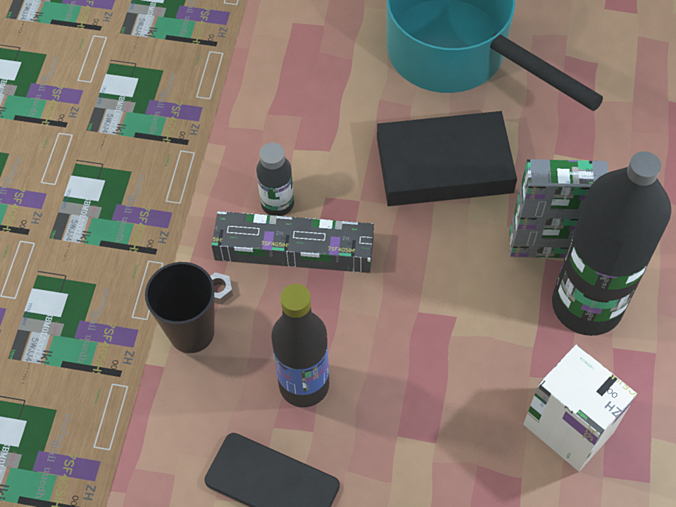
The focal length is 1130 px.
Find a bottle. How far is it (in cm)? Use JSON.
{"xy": [274, 180], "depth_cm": 137.6}
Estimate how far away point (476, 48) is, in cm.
145.9
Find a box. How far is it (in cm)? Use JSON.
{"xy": [578, 407], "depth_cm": 118.8}
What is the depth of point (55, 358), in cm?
212.5
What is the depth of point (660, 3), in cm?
160.9
